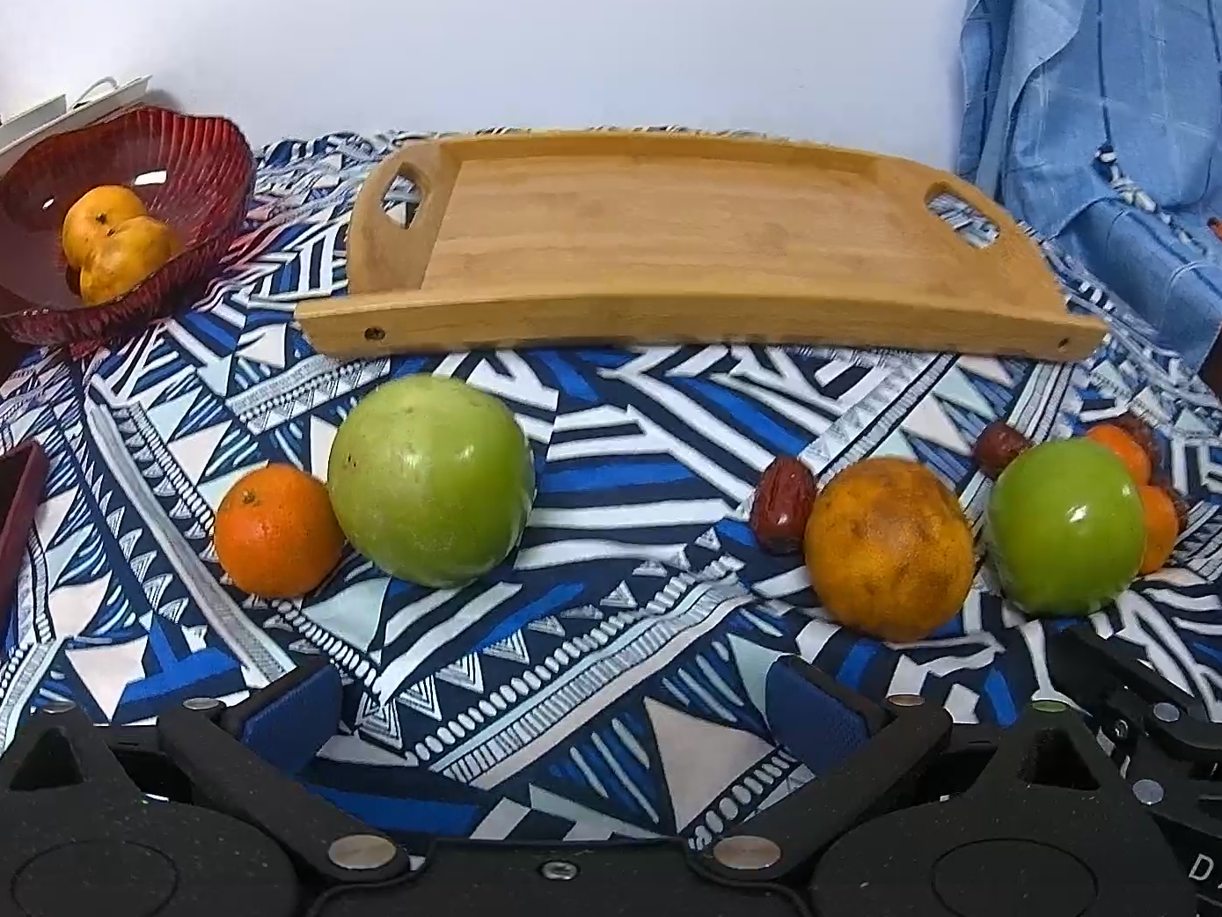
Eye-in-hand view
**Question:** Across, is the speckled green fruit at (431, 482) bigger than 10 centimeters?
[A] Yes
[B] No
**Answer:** B

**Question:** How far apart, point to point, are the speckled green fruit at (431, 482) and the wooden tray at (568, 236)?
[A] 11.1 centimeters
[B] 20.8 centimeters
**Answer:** B

